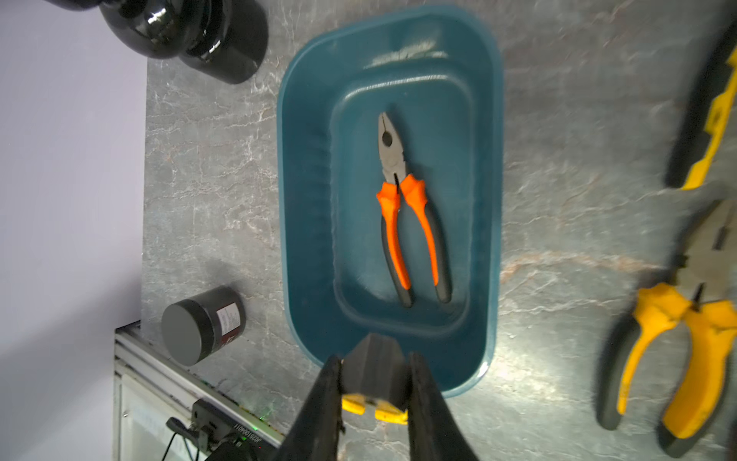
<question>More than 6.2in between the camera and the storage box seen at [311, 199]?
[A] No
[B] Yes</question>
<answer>B</answer>
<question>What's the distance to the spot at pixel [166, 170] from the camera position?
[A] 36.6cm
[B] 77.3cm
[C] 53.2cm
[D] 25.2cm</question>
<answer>A</answer>
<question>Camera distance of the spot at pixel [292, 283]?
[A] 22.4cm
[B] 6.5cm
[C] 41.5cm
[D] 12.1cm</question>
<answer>A</answer>
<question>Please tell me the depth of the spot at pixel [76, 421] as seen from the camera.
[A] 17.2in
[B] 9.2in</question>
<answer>A</answer>
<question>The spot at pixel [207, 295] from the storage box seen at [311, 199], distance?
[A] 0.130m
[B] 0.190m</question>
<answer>B</answer>
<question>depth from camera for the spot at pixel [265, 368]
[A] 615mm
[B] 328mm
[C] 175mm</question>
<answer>B</answer>
